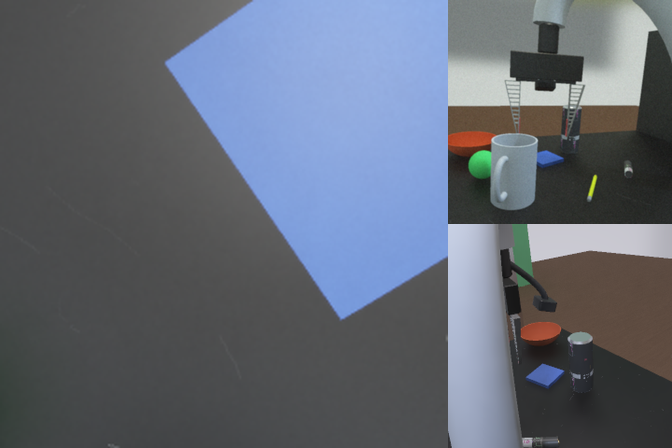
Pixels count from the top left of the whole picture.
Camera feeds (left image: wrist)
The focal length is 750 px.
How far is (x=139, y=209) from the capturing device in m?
0.188

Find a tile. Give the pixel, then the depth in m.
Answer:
[387,99], 0.164 m

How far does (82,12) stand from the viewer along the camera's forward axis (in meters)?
0.180

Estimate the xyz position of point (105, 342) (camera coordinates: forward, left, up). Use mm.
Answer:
(198, 30, -31)

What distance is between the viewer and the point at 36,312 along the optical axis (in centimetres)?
19.9

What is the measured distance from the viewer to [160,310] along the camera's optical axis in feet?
0.636

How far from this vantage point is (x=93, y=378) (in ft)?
0.661

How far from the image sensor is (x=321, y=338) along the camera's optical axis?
7.41 inches

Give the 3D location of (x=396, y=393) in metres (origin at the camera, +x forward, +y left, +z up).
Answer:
(0.188, -0.044, -0.044)

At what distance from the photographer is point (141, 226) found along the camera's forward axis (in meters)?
0.189

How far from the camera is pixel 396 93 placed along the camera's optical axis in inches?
6.42
